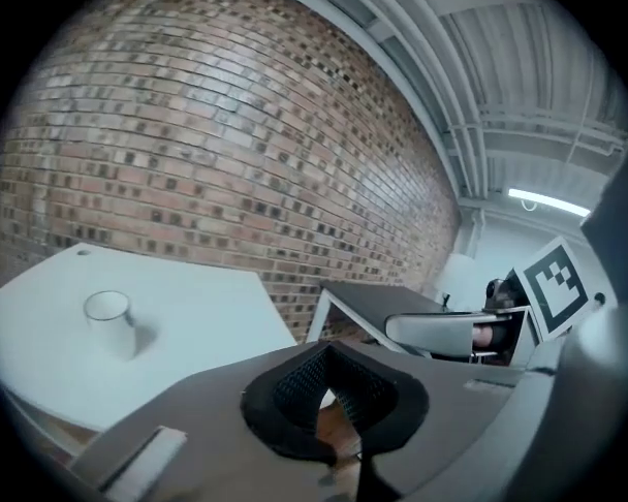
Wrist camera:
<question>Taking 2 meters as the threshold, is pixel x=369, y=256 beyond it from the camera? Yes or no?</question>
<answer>No</answer>
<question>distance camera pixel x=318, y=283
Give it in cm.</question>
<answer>92 centimeters</answer>
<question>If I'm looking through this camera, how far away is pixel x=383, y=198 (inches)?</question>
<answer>40 inches</answer>
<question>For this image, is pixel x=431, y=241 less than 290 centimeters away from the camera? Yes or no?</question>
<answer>Yes</answer>
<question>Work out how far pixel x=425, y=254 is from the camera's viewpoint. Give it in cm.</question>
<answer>169 centimeters</answer>
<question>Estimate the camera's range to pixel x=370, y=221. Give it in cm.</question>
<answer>101 centimeters</answer>
